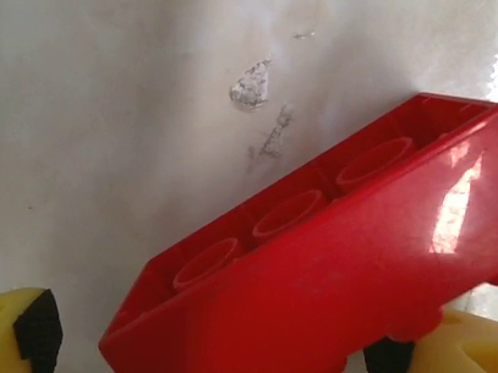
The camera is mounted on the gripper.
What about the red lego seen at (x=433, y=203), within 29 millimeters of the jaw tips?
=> no
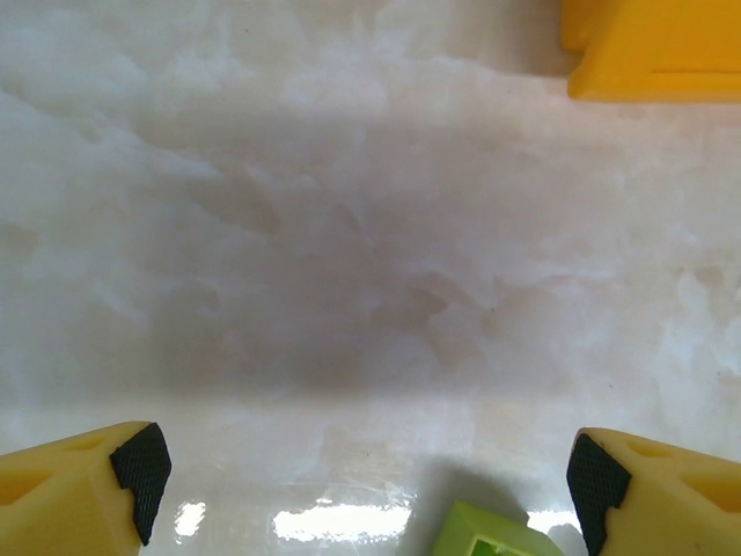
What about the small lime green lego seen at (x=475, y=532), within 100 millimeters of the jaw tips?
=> yes
